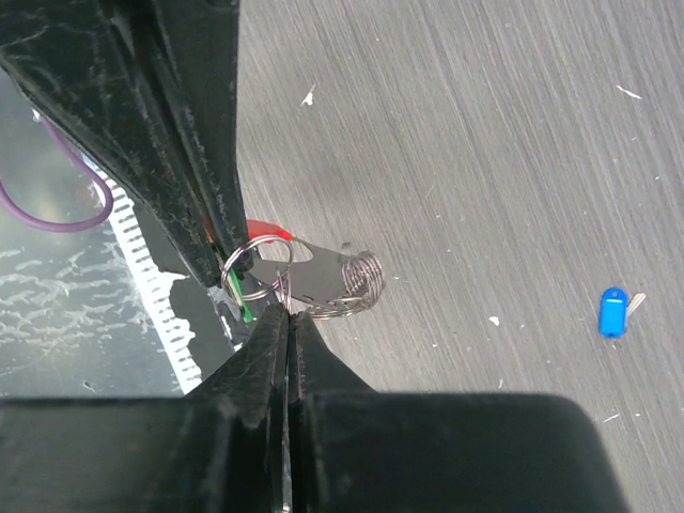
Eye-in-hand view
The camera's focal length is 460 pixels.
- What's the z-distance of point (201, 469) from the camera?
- about 3.3 centimeters
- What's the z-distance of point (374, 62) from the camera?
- about 43.6 centimeters
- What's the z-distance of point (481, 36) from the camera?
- about 43.7 centimeters
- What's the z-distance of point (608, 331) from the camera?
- about 46.6 centimeters
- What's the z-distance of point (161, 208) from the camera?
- about 10.2 centimeters
